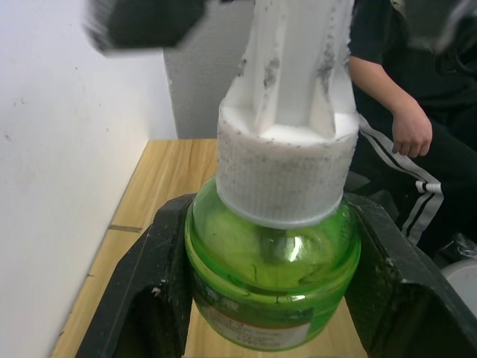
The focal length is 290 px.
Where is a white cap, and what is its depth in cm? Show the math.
Location: (288, 117)
Opposite edges: (219, 110), (356, 116)
Apparent span = sqrt((356 - 219)^2 + (116 - 110)^2) = 137 px
Actual span: about 2.7 cm
Depth = focal length * actual span / apparent span = 290 * 2.7 / 137 = 5.7 cm
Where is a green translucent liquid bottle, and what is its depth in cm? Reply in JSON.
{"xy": [270, 286], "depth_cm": 5.8}
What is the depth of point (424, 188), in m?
0.743
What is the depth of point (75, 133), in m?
0.314
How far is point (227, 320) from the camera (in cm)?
6.4
